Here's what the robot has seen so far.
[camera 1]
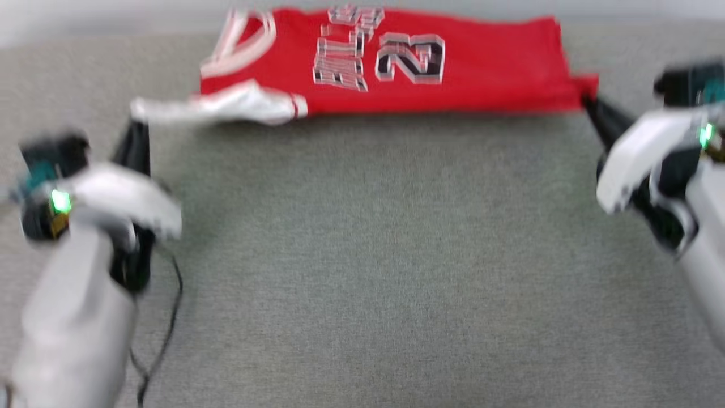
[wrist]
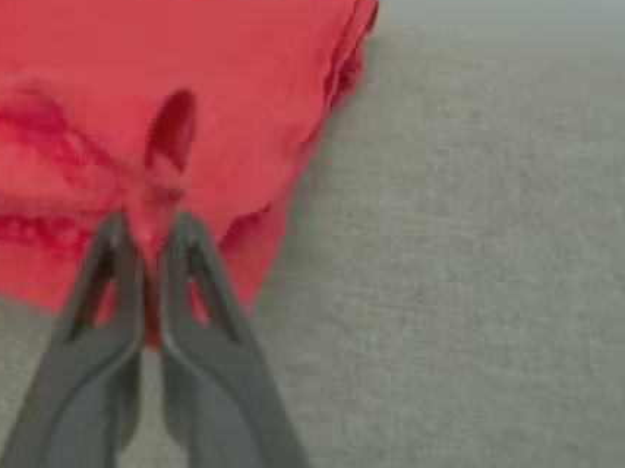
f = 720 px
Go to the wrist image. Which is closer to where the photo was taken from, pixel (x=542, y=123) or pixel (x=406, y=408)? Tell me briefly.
Pixel (x=406, y=408).
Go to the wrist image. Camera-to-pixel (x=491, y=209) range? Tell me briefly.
About 25 centimetres.
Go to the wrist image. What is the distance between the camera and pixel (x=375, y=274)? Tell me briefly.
Around 23 centimetres.
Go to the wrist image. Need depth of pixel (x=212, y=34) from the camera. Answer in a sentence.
Pixel (x=212, y=34) sits about 29 centimetres away.
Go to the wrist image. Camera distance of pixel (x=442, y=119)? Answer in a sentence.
It's roughly 28 centimetres from the lens.
